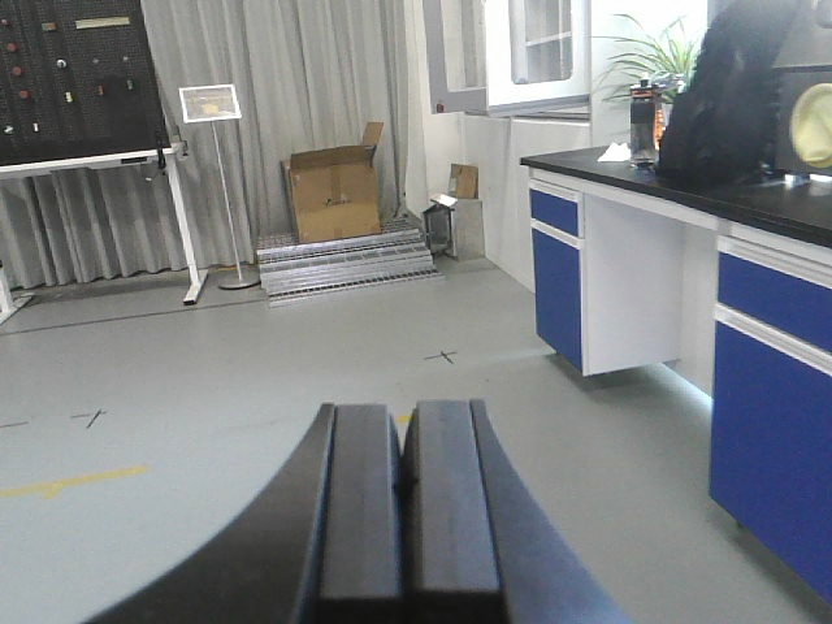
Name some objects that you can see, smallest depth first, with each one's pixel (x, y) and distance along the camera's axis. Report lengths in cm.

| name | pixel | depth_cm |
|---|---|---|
| blue white cabinet | [771, 443] | 123.5 |
| black backpack | [722, 129] | 134.3 |
| dark water bottle | [645, 105] | 171.3 |
| blue white cabinet | [607, 272] | 198.1 |
| green potted plant | [667, 59] | 219.8 |
| white wall cabinet | [492, 56] | 220.3 |
| black pegboard | [78, 78] | 320.6 |
| white sign stand | [212, 104] | 352.2 |
| stacked metal panel | [290, 271] | 353.0 |
| cardboard box | [333, 191] | 369.7 |
| cardboard box | [463, 178] | 385.3 |
| gray curtain | [307, 74] | 407.3 |

